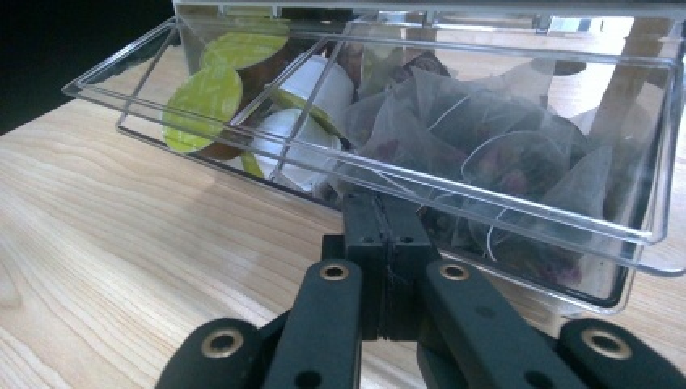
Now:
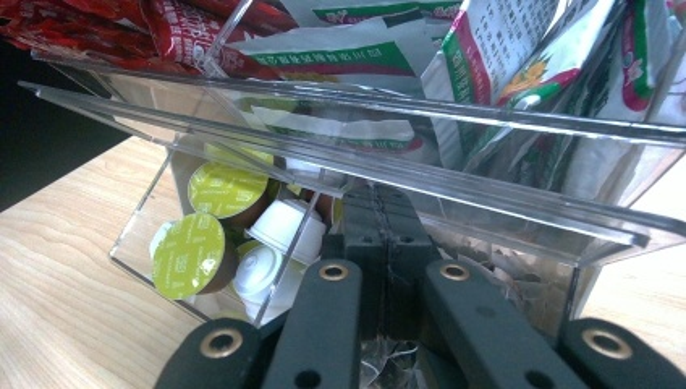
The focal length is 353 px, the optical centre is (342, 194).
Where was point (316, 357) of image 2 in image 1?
on the gripper
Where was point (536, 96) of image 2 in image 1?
out of view
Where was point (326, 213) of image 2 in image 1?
[355, 67]
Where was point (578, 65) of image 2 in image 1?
out of view
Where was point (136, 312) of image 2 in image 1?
[147, 207]
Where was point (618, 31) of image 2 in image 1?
out of view
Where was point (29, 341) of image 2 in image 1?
[39, 234]
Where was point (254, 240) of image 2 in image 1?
[274, 101]
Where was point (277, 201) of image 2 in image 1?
[300, 55]
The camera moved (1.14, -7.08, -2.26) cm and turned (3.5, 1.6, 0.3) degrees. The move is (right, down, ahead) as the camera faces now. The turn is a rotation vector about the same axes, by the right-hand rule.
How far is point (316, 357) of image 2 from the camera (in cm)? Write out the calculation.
Same point in image 1: it moves with the camera, so can't triangulate
Estimated depth ≈ 5.0 cm
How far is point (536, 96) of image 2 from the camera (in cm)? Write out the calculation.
Same point in image 1: out of view, so can't triangulate
Estimated depth ≈ 8.0 cm
